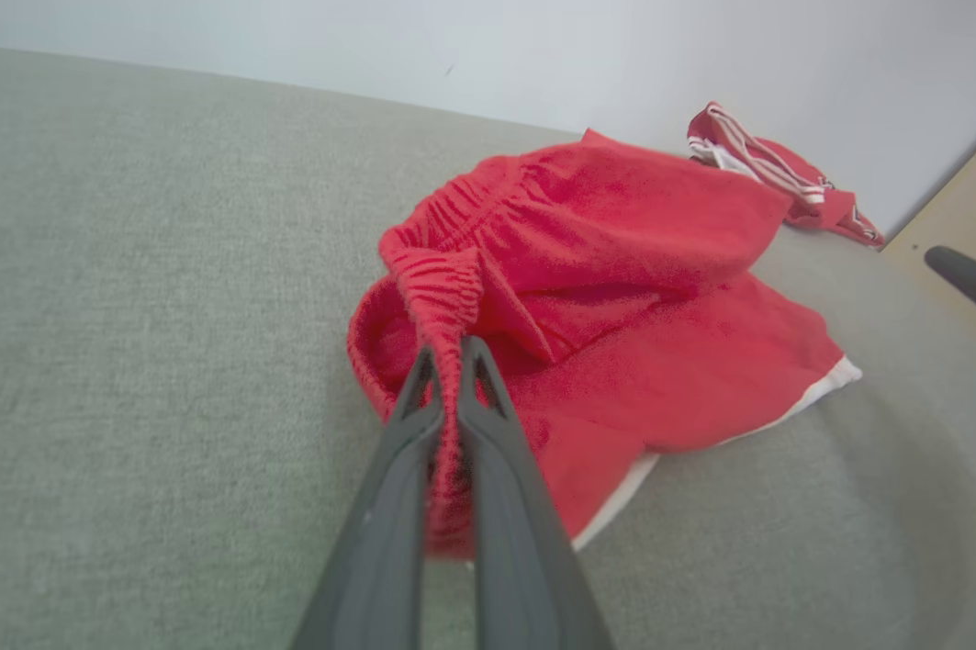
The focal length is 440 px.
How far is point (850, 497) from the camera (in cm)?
20.6
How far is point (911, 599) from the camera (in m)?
0.182
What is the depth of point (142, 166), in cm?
21.3
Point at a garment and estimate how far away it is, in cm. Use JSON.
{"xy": [748, 155], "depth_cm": 46.0}
